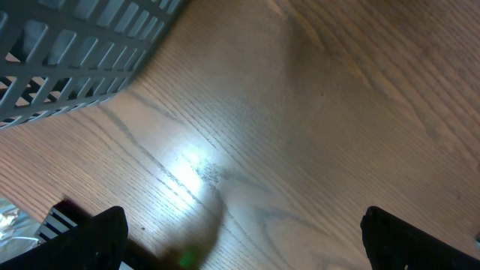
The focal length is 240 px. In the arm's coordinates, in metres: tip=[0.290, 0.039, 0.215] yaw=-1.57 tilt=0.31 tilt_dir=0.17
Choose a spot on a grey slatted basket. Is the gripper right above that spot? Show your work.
Grey slatted basket: at (79, 44)
Spot straight below the gripper: (250, 135)
Gap right in the image ~ -0.116 m
Gap up in the image ~ 0.083 m
Image right, in the arm's axes = (cos(yaw), sin(yaw)) = (cos(-1.57), sin(-1.57)) = (0.001, -1.000)
Image up, in the arm's axes = (-sin(yaw), cos(yaw)) = (1.000, 0.001)
Move = gap right * image right + gap up * image up = -0.116 * (0.001, -1.000) + 0.083 * (1.000, 0.001) = (0.083, 0.116) m
Goal = tip + move = (0.290, 0.039) + (0.083, 0.116) = (0.373, 0.155) m
Length of the move = sqrt(0.083**2 + 0.116**2) = 0.143 m
Lined up (within 0.02 m)? 0.143 >= 0.02, so no
